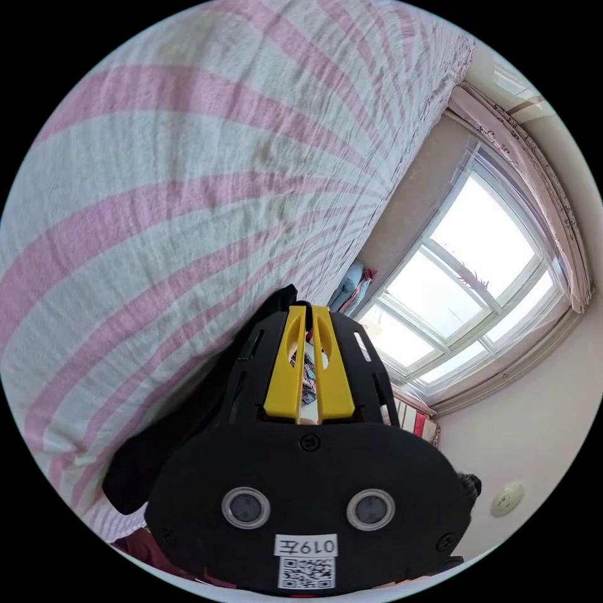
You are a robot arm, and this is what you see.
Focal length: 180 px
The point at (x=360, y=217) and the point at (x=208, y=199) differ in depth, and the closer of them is the point at (x=208, y=199).
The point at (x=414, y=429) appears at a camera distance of 2.03 m.
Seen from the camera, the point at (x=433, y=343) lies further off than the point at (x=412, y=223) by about 0.84 m.
